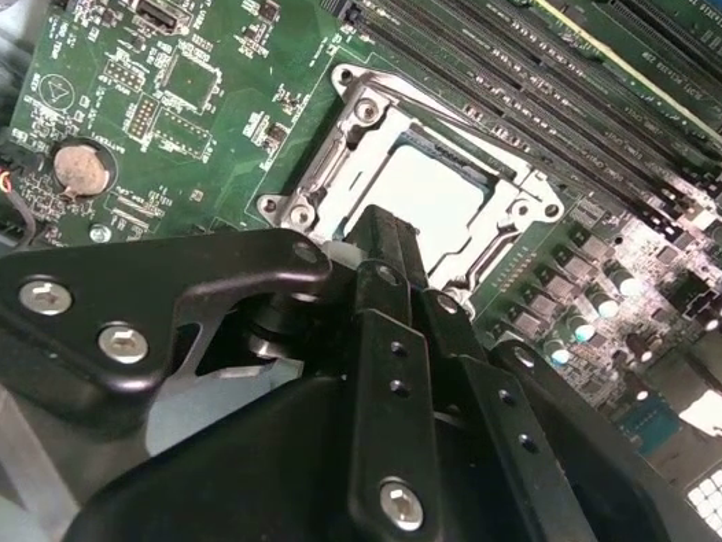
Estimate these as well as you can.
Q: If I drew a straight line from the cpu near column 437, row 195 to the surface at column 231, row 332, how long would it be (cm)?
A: 12.0 centimeters
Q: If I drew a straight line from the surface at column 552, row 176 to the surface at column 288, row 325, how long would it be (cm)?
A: 14.2 centimeters
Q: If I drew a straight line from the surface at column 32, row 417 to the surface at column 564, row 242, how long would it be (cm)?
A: 20.4 centimeters
